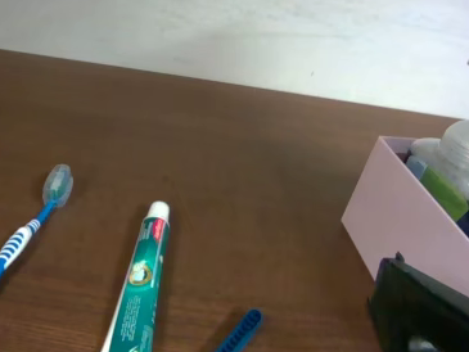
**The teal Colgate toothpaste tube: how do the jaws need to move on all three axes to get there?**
Left by 1.0 inches, down by 5.7 inches and forward by 3.8 inches

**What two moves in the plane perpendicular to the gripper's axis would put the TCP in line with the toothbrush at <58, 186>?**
Left by 3.8 inches and down by 4.7 inches

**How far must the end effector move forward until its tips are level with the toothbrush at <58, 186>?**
8.8 inches

